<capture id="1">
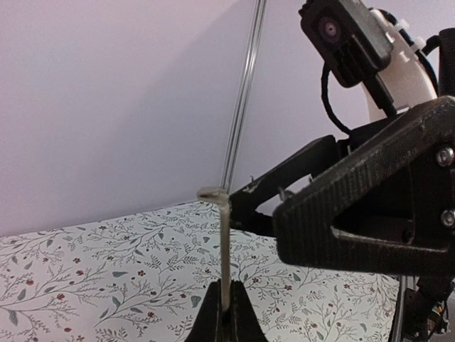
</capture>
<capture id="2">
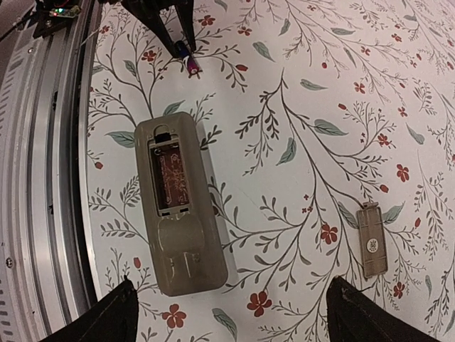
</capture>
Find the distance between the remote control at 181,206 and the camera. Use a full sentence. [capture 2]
In camera coordinates, the remote control at 181,206 has a depth of 15.7 centimeters.
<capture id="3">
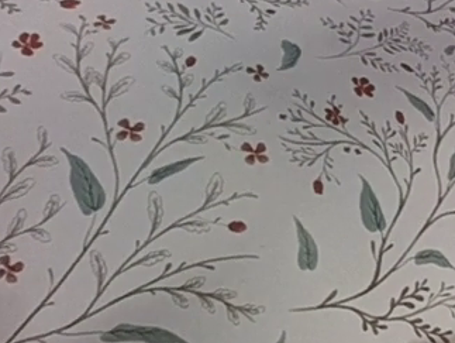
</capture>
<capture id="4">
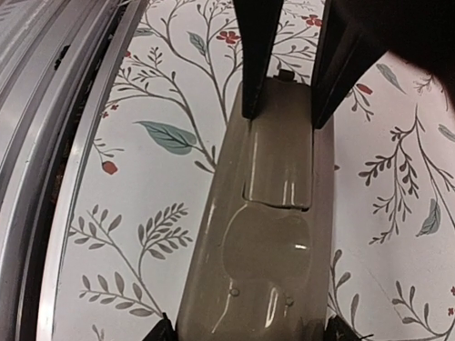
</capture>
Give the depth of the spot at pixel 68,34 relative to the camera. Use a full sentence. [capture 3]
The spot at pixel 68,34 lies at roughly 24.9 centimeters from the camera.
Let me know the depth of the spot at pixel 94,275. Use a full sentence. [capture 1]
The distance from the camera to the spot at pixel 94,275 is 39.4 centimeters.
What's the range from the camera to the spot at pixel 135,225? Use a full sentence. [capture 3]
Measured from the camera, the spot at pixel 135,225 is 20.5 centimeters away.
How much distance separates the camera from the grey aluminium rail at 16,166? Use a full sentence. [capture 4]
The distance between the lens and the grey aluminium rail at 16,166 is 13.4 centimeters.
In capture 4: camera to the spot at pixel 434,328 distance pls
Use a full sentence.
The spot at pixel 434,328 appears at a camera distance of 10.2 centimeters.
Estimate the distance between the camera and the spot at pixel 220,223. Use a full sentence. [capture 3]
From where the picture was taken, the spot at pixel 220,223 is about 21.5 centimeters away.
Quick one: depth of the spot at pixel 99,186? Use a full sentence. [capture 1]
The camera sees the spot at pixel 99,186 at a depth of 57.5 centimeters.
